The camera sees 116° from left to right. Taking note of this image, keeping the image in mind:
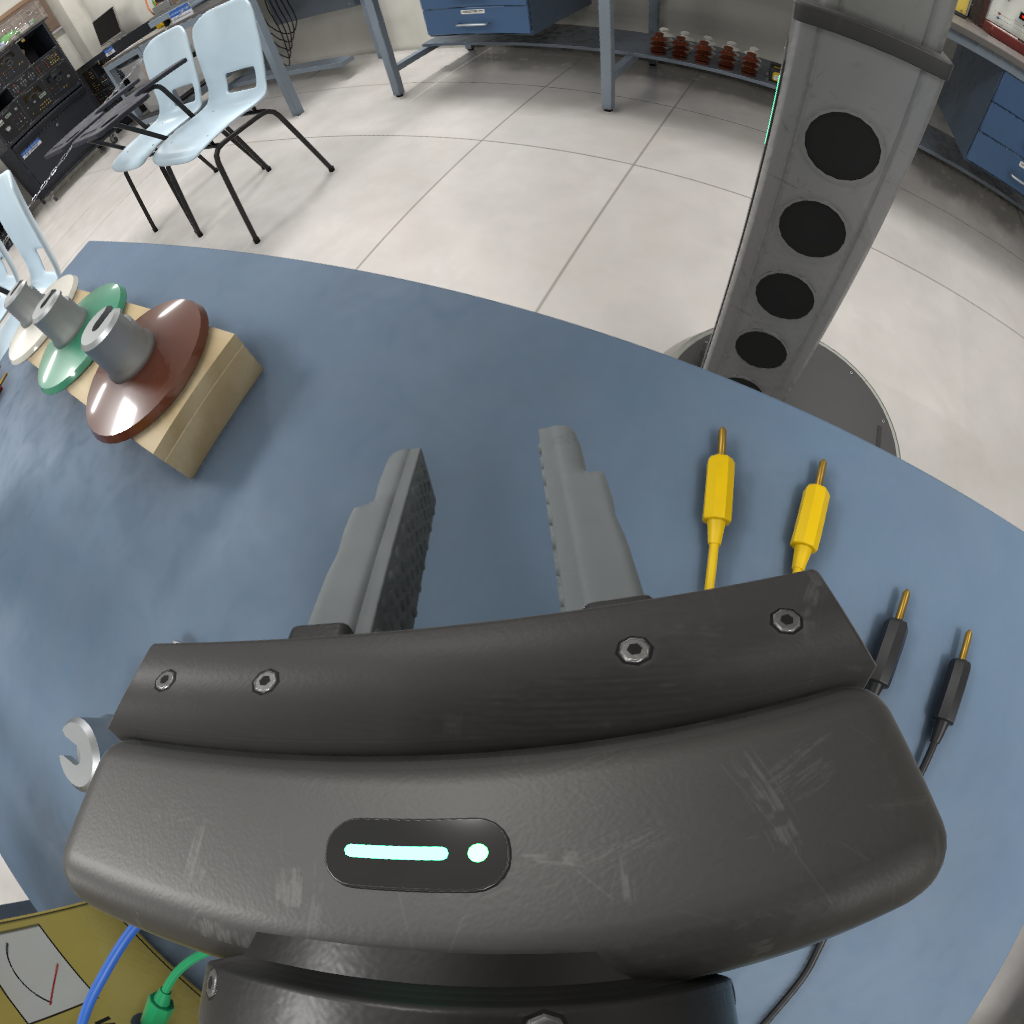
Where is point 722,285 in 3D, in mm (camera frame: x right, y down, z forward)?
(571, -614, 1192)

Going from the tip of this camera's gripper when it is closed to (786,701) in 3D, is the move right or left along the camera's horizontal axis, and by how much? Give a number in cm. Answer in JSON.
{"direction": "right", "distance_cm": 4.0}

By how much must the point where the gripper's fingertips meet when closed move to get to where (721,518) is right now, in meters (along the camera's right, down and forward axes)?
(0.095, 0.017, 0.046)

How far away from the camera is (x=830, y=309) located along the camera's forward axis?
40.3 cm

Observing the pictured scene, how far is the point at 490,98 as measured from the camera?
5.701 ft

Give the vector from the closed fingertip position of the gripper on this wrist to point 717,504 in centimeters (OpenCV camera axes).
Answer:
(9.4, 1.1, 4.7)

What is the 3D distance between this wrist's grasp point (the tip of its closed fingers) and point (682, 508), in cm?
10.4

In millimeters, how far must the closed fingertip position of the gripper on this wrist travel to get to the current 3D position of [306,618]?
125

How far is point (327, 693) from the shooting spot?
0.060 m

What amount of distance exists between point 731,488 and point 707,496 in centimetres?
1.2

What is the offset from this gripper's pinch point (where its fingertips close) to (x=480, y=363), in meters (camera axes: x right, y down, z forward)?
(-0.008, -0.063, 0.101)

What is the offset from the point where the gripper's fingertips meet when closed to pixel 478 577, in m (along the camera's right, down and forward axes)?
(-0.006, 0.042, 0.062)

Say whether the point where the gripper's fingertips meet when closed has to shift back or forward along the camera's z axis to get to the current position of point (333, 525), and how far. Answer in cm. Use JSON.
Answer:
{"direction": "forward", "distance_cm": 7.9}

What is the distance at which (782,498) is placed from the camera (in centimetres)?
20.9

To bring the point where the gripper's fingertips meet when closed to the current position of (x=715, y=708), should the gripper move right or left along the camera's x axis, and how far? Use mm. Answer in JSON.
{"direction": "right", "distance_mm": 31}

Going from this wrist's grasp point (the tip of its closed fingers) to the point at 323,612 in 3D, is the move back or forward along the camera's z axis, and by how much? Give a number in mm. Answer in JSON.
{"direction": "back", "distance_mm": 60}

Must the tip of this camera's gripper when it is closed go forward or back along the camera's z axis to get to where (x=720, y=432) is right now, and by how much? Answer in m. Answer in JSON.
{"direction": "forward", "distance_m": 0.063}

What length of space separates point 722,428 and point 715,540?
5.5 cm

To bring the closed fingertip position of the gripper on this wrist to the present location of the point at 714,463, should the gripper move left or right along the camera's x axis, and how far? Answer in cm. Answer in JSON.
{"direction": "right", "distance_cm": 9.6}
